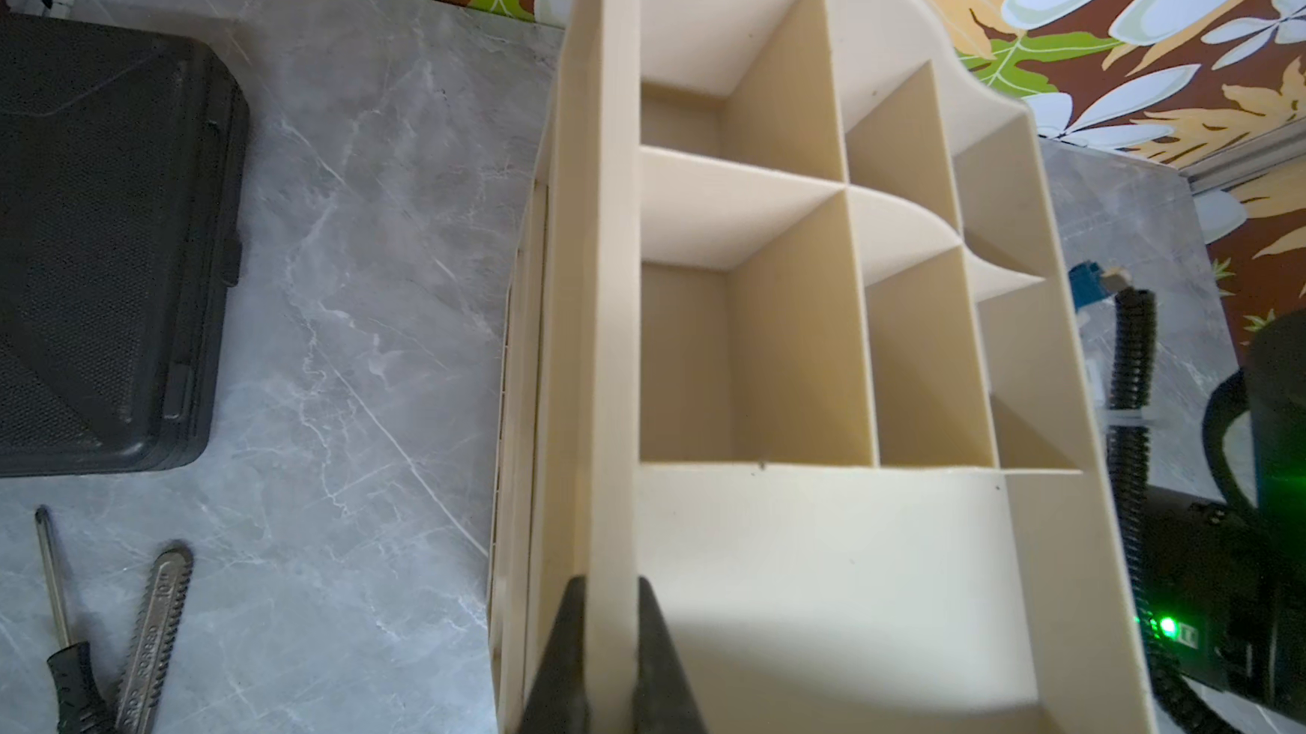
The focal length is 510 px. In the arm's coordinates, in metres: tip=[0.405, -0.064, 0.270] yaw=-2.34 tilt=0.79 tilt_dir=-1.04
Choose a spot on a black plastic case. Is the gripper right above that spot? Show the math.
Black plastic case: at (70, 133)
Where the gripper would land: (504, 520)
Error right in the picture ~ -0.240 m
Error up in the picture ~ 0.189 m
Picture right, in the arm's axes = (cos(yaw), sin(yaw)) = (cos(-2.34), sin(-2.34)) = (-0.696, -0.718)
Picture up, in the arm's axes = (-sin(yaw), cos(yaw)) = (0.718, -0.696)
Move = error right * picture right + error up * picture up = -0.240 * (-0.696, -0.718) + 0.189 * (0.718, -0.696) = (0.303, 0.041) m
Goal = tip + move = (0.405, -0.064) + (0.303, 0.041) = (0.708, -0.023) m
Distance to move = sqrt(0.303**2 + 0.041**2) = 0.306 m
Lined up (within 0.02 m)? 0.306 >= 0.02, so no
